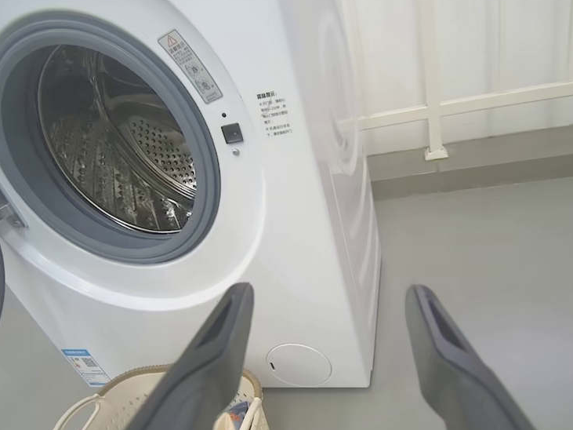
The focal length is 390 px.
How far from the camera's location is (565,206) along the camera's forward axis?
3.160 ft

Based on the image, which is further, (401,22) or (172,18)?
(401,22)

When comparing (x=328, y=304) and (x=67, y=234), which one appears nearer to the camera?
(x=328, y=304)

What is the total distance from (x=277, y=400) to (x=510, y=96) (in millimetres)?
1122

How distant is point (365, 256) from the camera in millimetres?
690

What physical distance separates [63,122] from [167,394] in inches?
30.54

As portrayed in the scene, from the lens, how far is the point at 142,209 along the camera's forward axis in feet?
2.748

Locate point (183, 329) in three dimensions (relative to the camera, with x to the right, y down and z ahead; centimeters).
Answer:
(-17.1, 19.0, 63.6)

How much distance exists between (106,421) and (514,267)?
0.849 meters

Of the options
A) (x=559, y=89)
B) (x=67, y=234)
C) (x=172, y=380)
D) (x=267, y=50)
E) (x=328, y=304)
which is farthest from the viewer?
(x=559, y=89)

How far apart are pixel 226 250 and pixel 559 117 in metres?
1.258

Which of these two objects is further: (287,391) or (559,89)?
(559,89)

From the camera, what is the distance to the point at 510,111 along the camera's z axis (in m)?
1.279

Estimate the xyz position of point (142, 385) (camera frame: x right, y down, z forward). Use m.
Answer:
(-0.243, 0.285, 0.636)

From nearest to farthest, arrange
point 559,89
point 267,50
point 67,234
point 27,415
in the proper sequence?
point 267,50, point 67,234, point 27,415, point 559,89

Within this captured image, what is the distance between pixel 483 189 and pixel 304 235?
2.953 ft

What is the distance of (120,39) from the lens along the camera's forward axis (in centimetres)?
46.0

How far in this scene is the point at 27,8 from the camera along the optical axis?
474mm

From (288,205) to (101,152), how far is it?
56.8cm

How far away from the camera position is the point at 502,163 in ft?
3.721

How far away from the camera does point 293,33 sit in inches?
16.14

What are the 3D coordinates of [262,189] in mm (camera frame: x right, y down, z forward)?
(-30, -31, 496)

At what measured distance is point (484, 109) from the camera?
47.97 inches
